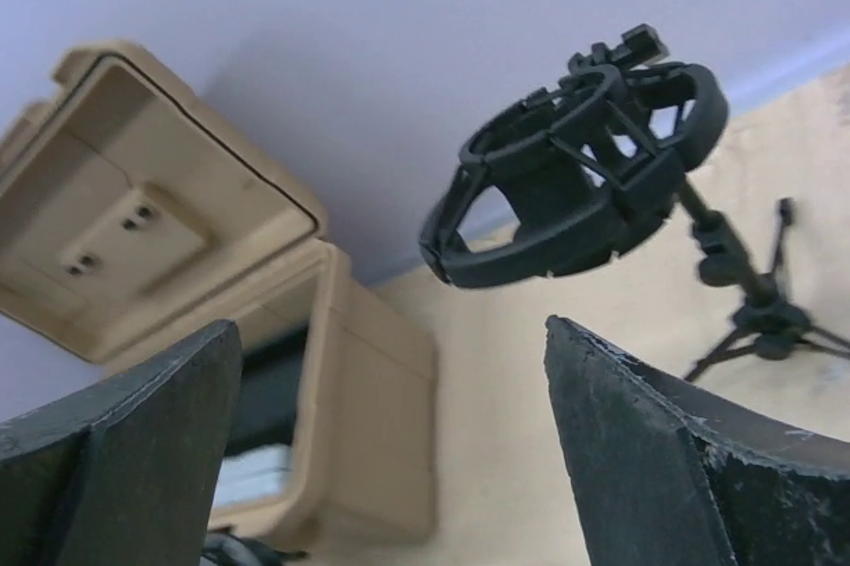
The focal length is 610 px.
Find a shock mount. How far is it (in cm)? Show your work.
Location: (571, 189)
Endpoints: (439, 278), (709, 71)
Size in pixels = sqrt((709 - 439)^2 + (278 - 71)^2) = 340 px
Actual size: about 9.3 cm
Distance from the camera = focal length * actual size / size in pixels = 610 * 9.3 / 340 = 16.7 cm
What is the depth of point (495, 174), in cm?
16.8
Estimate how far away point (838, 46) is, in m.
0.492
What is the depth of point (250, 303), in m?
0.605
